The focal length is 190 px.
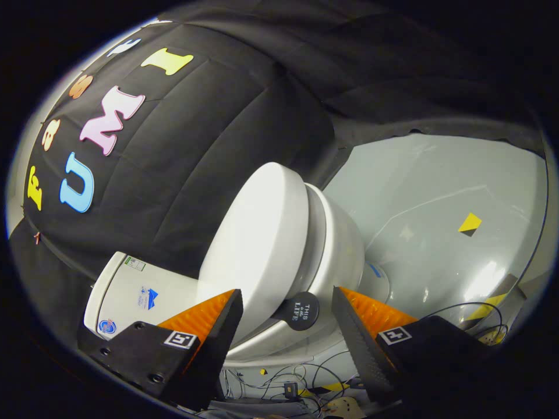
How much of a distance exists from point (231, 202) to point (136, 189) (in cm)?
44.7

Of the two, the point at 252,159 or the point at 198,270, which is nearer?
the point at 252,159

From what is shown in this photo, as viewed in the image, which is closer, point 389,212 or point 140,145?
point 389,212

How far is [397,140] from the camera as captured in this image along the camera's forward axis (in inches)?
20.20

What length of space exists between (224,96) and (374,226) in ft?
2.484

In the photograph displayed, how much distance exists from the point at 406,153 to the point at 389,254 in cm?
35.6

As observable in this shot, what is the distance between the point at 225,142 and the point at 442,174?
2.410 ft

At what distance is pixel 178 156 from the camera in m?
0.667

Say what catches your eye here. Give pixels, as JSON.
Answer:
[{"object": "seat", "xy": [343, 244]}, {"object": "small yellow-and-black tag", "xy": [470, 223]}, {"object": "round dark knob", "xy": [299, 311]}]

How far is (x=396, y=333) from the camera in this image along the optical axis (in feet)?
0.186

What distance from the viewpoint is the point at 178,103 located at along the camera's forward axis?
58.1 cm

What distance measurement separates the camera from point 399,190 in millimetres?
421

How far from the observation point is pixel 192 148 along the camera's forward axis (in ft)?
2.203

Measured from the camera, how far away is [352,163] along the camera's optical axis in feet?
2.186

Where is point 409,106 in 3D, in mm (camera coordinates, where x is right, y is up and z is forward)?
(440, 421, 449)

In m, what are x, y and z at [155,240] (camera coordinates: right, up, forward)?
(-0.589, -0.161, 0.758)

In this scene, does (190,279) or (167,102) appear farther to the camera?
(167,102)

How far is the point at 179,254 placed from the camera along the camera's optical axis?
81.4 cm
